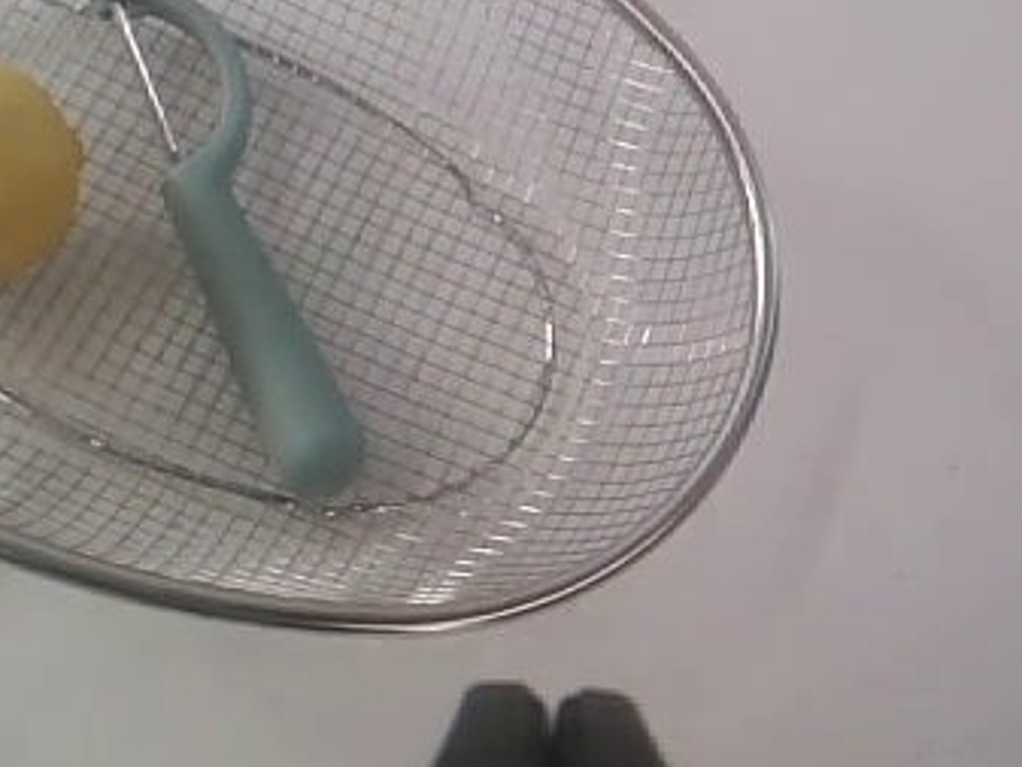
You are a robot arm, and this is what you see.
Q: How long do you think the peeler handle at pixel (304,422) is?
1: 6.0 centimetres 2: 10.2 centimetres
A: 2
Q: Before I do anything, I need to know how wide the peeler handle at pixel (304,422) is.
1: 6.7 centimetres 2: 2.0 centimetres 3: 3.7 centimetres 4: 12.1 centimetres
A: 2
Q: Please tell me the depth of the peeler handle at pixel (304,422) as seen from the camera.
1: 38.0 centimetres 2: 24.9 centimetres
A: 1
